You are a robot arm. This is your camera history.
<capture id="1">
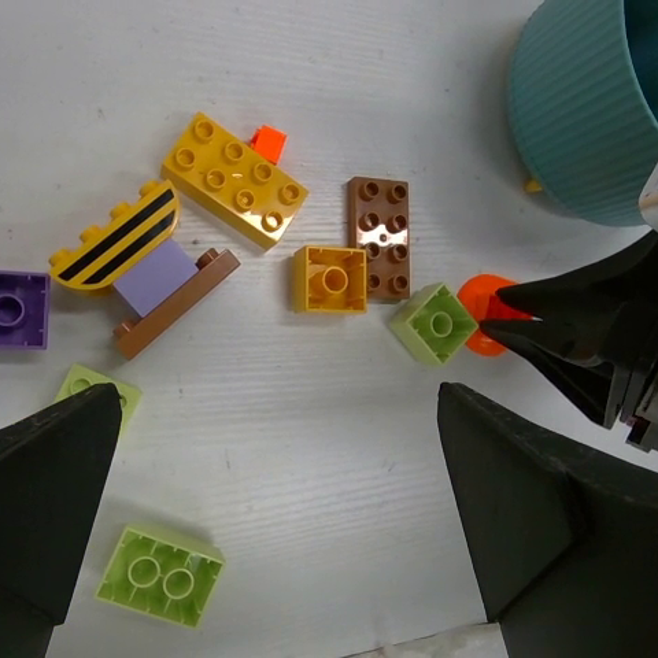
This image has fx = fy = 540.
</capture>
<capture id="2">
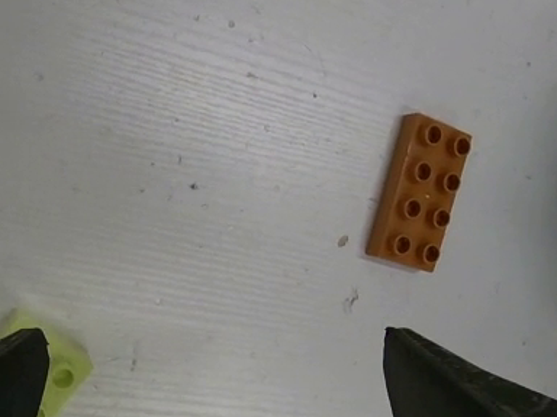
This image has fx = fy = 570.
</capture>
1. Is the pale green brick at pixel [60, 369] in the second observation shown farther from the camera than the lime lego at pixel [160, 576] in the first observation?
No
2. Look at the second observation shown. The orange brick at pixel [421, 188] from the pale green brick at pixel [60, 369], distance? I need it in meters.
0.164 meters
